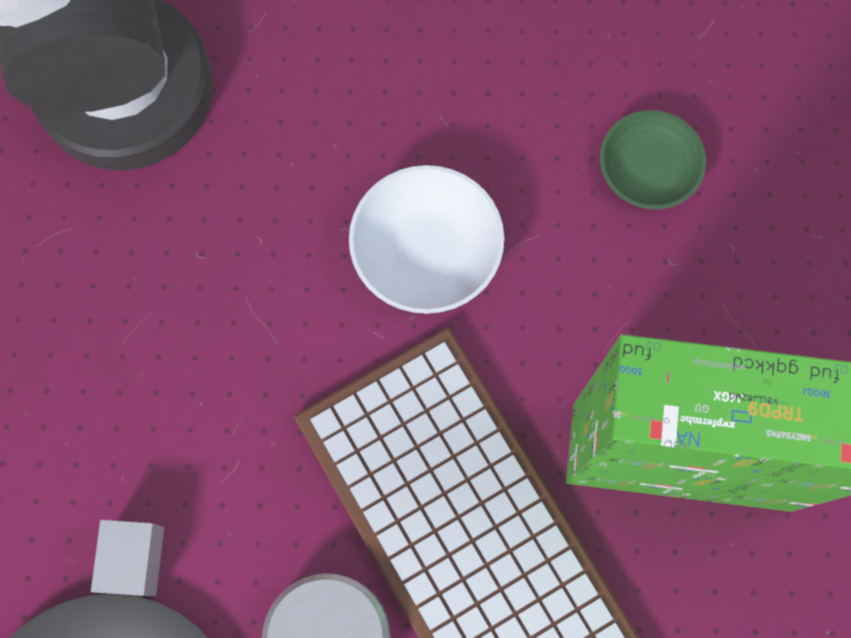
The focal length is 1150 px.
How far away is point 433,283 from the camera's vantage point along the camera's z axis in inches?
33.83

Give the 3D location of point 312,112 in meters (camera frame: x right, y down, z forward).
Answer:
(-0.088, -0.160, 0.898)

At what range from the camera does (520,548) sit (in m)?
0.799

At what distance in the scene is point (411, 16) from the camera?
917 mm

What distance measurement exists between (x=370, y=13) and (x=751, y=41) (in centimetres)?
30.1

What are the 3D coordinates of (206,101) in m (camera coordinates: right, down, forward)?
(-0.167, -0.167, 0.885)

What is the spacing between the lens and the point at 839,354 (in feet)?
2.780

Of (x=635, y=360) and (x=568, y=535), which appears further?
(x=568, y=535)

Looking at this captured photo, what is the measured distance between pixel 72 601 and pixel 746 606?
0.467 meters

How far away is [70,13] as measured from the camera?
71.1 centimetres

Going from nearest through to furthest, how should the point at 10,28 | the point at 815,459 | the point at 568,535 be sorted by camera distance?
the point at 815,459 < the point at 10,28 < the point at 568,535

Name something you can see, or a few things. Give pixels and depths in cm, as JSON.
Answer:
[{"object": "box", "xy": [714, 424], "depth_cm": 61.0}, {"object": "keyboard", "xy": [456, 504], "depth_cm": 80.7}]

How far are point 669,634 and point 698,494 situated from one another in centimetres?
10.0

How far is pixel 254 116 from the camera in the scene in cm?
89.7

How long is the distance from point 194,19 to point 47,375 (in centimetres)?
30.3

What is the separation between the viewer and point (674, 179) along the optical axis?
0.877 m

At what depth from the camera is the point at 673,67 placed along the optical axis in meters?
0.904

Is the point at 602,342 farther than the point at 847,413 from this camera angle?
Yes
